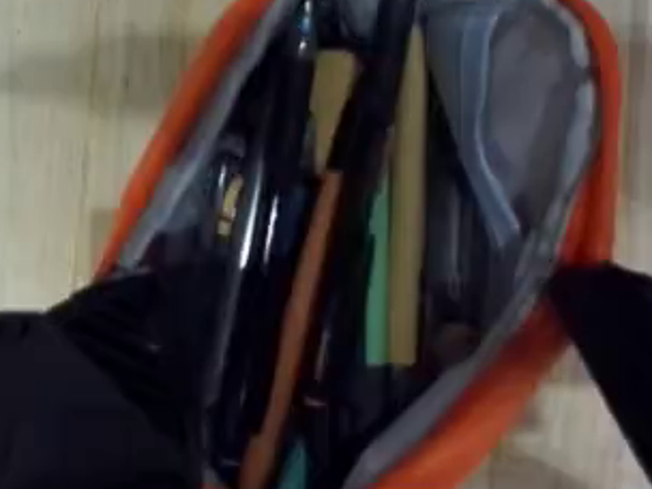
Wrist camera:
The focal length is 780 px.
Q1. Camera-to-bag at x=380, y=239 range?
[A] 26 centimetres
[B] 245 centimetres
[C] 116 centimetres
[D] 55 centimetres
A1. A

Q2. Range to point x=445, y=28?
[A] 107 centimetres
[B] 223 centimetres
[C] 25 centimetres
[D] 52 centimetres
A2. C

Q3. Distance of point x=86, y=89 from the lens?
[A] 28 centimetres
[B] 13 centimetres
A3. A

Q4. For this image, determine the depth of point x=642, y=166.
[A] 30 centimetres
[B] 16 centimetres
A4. A

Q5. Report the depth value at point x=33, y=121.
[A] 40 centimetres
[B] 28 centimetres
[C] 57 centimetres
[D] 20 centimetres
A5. B

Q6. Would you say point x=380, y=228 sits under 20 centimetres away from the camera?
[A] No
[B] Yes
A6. A

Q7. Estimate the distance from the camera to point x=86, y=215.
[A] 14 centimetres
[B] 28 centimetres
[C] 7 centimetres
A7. B

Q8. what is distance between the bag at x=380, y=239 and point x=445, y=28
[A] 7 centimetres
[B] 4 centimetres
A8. A

